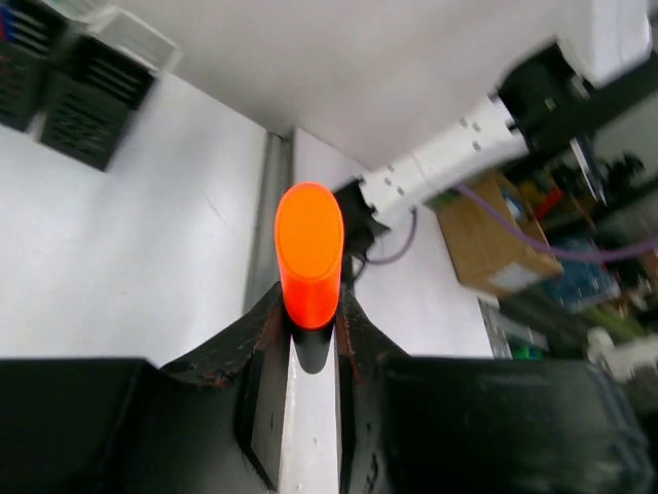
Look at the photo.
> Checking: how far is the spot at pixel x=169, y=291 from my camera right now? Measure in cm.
The distance between the lens and the spot at pixel x=169, y=291 is 45.6 cm.
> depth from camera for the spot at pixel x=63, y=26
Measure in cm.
The spot at pixel x=63, y=26 appears at a camera distance of 41.9 cm.
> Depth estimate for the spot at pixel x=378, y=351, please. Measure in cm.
From the viewpoint of this photo, the spot at pixel x=378, y=351 is 8.7 cm away.
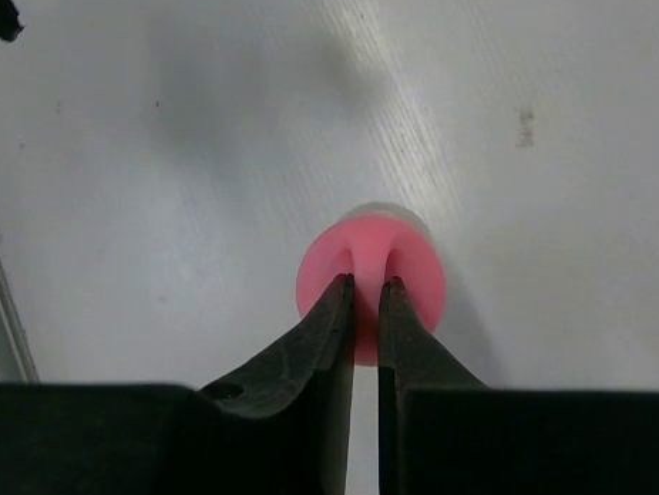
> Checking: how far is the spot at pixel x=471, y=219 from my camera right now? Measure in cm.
The distance between the lens and the spot at pixel x=471, y=219 is 35.7 cm.
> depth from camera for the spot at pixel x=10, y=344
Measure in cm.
The spot at pixel x=10, y=344 appears at a camera distance of 43.7 cm.
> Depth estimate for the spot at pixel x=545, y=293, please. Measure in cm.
From the viewpoint of this photo, the spot at pixel x=545, y=293 is 34.5 cm away.
